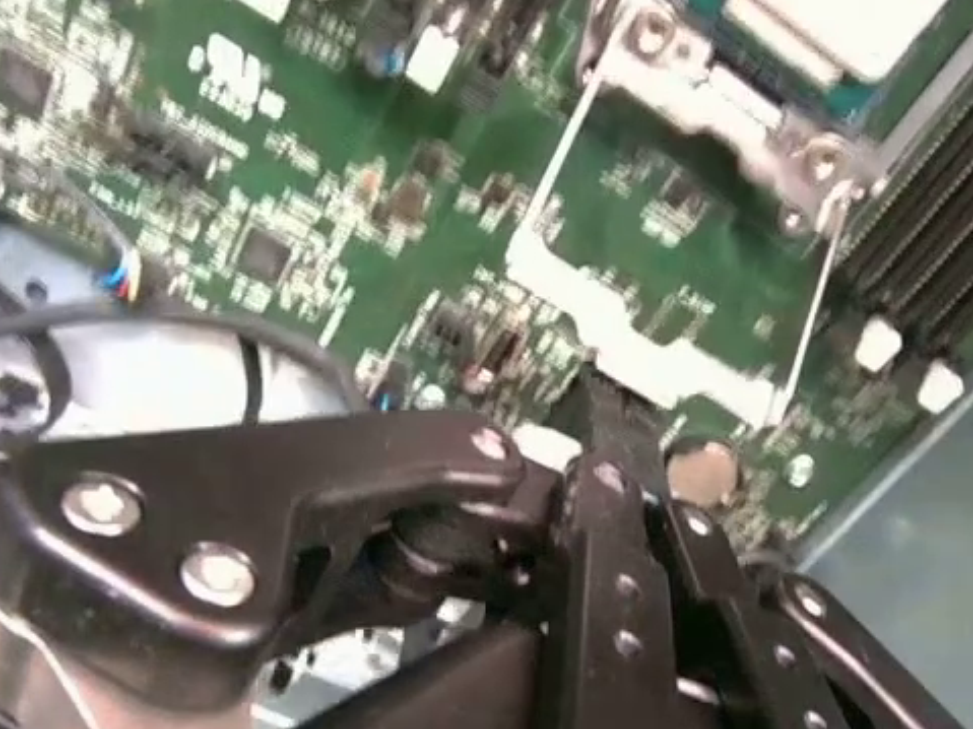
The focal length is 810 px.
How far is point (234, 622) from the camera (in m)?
0.07
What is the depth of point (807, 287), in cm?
19.4
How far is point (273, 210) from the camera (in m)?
0.18
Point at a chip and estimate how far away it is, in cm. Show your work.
Position in the image: (19, 84)
Edges: (12, 110), (28, 60)
Size in pixels = sqrt((28 - 12)^2 + (110 - 60)^2) = 52 px
True size: about 1.1 cm
Depth = focal length * true size / size in pixels = 810 * 1.1 / 52 = 17.1 cm
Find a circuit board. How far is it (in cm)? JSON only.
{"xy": [354, 210], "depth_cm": 18.4}
